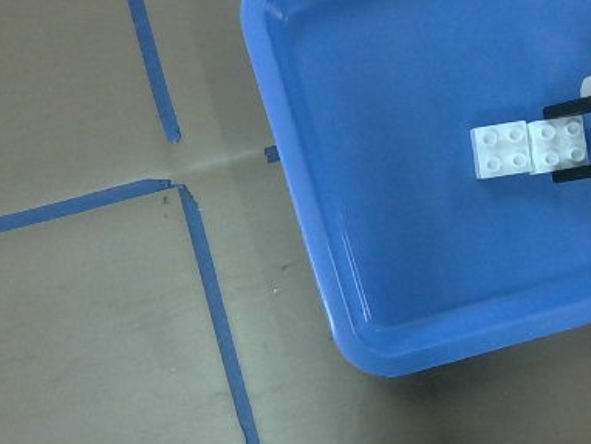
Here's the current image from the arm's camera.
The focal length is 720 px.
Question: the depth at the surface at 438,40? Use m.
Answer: Roughly 0.455 metres.

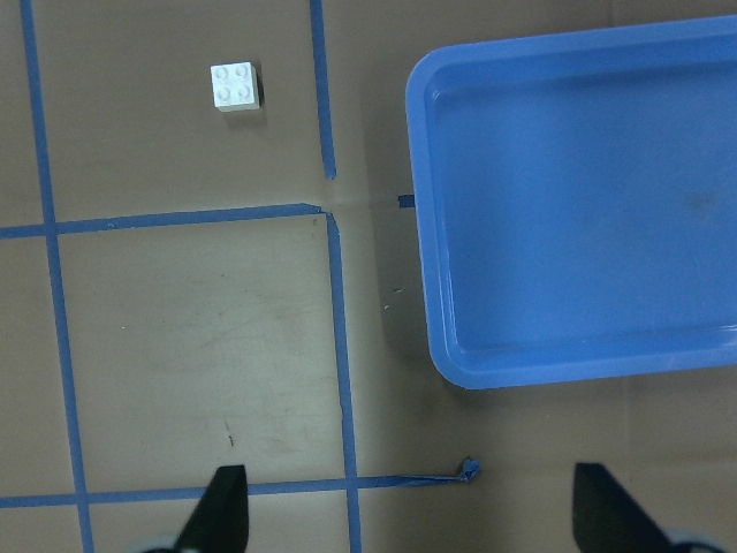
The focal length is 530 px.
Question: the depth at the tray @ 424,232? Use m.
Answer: Roughly 0.414 metres.

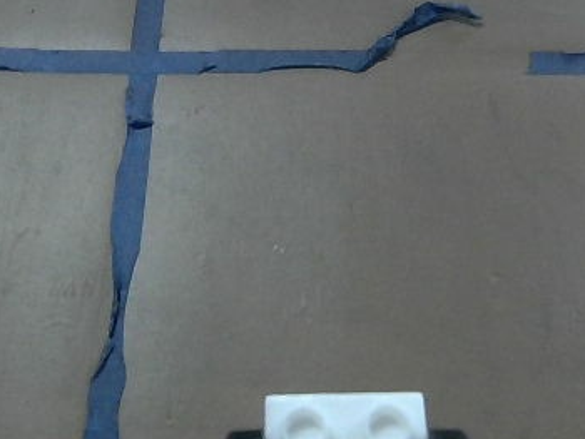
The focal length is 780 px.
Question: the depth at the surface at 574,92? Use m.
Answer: Roughly 0.266 metres.

